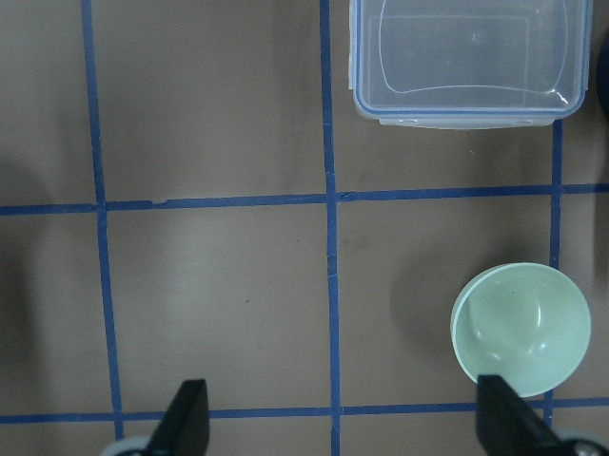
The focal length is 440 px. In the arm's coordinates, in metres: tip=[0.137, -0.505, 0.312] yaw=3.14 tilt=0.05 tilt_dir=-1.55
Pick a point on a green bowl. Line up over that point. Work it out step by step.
Green bowl: pixel (520, 325)
Spot straight below the gripper: (321, 268)
Offset right in the picture ≈ 0.214 m
Offset up in the picture ≈ -0.068 m
Picture right, in the arm's axes = (cos(yaw), sin(yaw)) = (cos(3.14), sin(3.14)) = (-1.000, 0.002)
Picture up, in the arm's axes = (-sin(yaw), cos(yaw)) = (-0.002, -1.000)
Move = offset right × picture right + offset up × picture up = 0.214 × (-1.000, 0.002) + (-0.068) × (-0.002, -1.000) = (-0.214, 0.068) m
Target = tip + move = (0.137, -0.505) + (-0.214, 0.068) = (-0.077, -0.437) m
Distance to move = √((-0.214)² + 0.068²) = 0.225 m
Lined up before the move (within 0.02 m)? 0.225 ≥ 0.02, so no
